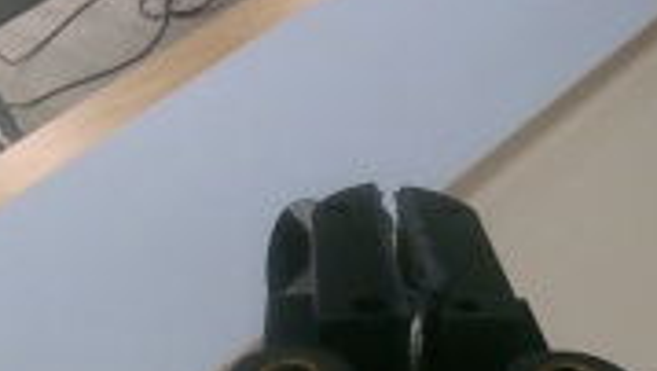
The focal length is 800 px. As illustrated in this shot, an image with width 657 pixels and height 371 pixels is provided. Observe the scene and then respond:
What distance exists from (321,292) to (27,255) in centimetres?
37.4

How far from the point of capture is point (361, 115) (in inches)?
17.63

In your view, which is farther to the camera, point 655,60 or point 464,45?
point 464,45

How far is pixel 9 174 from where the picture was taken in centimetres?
54.2

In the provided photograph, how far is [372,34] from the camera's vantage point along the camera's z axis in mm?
515

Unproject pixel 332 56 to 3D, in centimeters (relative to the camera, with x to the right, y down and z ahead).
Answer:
(0.2, -7.8, 50.6)

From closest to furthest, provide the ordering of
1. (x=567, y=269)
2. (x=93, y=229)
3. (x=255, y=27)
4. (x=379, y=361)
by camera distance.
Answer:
(x=379, y=361), (x=567, y=269), (x=93, y=229), (x=255, y=27)

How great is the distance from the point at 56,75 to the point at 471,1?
6.489 ft

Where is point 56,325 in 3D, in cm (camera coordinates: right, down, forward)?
(-13.0, 6.7, 37.8)

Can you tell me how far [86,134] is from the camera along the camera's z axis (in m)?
0.555

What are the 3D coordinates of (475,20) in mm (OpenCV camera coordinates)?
(89, -98, 494)

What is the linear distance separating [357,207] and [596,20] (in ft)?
1.235

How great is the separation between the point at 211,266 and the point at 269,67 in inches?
6.95

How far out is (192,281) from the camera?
378 mm

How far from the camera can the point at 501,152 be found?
1.223 ft

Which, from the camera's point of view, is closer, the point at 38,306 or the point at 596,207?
the point at 596,207

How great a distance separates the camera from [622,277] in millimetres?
307

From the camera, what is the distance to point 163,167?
0.462 metres

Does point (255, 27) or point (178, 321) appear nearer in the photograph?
point (178, 321)

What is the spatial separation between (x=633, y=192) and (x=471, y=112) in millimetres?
107

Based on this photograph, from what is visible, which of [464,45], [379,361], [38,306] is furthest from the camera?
[464,45]

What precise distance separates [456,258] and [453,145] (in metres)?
0.309

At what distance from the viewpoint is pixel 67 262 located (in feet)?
1.357
